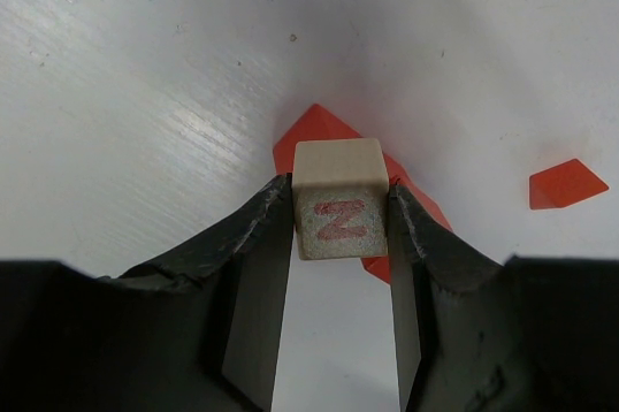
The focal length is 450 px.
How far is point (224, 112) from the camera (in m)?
0.18
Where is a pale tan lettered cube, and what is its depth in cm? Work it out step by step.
Pixel: (339, 175)
Edges: (338, 141), (343, 257)
Size in the image = √((343 - 338)² + (257 - 141)²) = 116 px
Physical size ≈ 3.8 cm
Depth = focal length · physical size / size in the image = 450 · 3.8 / 116 = 14.7 cm
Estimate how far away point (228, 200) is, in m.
0.21
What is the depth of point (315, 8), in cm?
17.0
